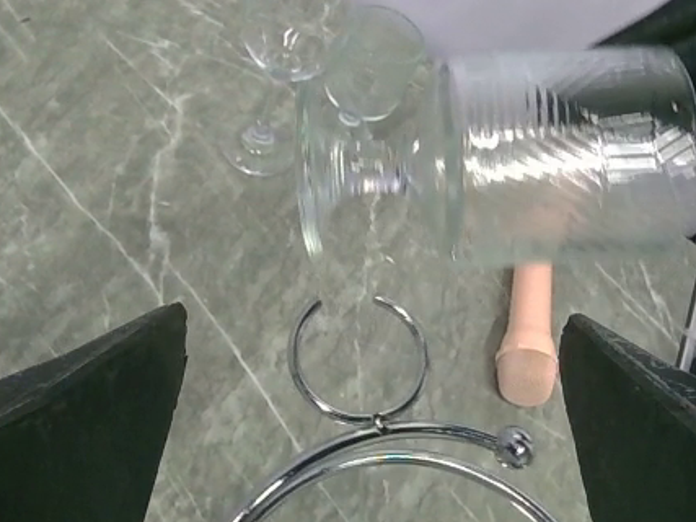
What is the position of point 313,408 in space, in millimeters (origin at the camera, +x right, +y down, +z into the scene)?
(-24, 105, 459)

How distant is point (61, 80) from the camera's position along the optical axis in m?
0.54

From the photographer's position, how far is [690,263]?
2.161ft

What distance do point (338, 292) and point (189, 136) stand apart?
18.4cm

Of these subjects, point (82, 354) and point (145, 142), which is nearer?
point (82, 354)

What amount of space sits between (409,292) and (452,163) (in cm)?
36.1

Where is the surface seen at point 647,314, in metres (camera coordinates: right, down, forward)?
(0.293, 0.052, 0.602)

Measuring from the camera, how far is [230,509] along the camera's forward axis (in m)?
0.41

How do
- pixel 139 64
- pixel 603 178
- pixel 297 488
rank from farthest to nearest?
pixel 139 64 → pixel 297 488 → pixel 603 178

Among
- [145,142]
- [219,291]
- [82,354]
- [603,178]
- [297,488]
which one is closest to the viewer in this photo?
[82,354]

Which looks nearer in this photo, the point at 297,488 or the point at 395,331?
the point at 297,488

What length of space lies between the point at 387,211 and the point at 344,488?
0.24 meters

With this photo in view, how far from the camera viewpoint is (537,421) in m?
0.51

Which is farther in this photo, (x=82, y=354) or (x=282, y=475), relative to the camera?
(x=282, y=475)

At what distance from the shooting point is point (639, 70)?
183 millimetres

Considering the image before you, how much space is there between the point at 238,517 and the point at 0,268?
0.757 ft

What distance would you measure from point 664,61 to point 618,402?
0.13m

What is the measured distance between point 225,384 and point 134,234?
134 mm

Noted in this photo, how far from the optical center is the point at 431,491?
1.484 ft

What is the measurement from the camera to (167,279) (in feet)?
1.56

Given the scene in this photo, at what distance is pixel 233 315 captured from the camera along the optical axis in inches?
18.78

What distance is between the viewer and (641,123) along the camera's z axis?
17.4 centimetres

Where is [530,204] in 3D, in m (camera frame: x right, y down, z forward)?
(0.051, -0.016, 0.175)
